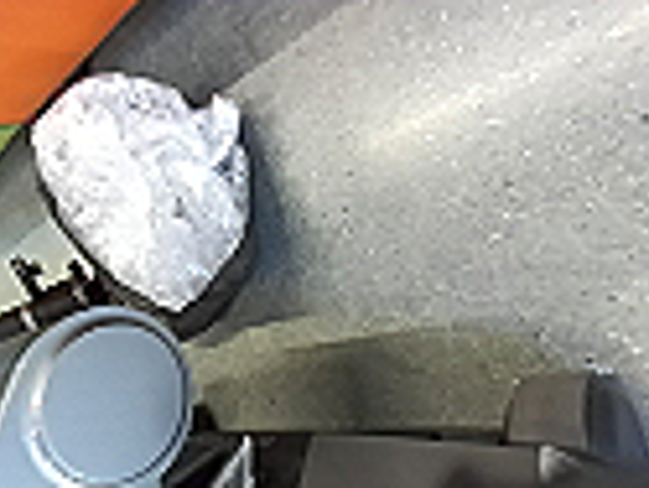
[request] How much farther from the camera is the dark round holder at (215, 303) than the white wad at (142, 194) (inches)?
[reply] Around 3.2 inches deeper.
